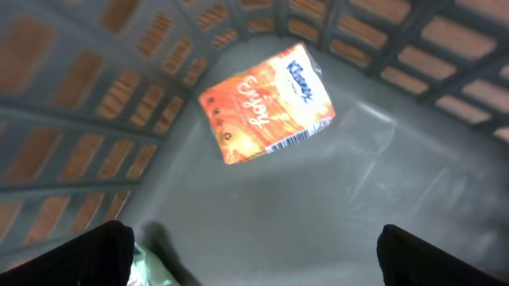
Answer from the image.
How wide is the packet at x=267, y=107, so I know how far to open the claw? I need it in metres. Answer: Maybe 0.075 m.
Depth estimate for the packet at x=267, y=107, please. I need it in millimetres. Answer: Somewhere near 162 mm.
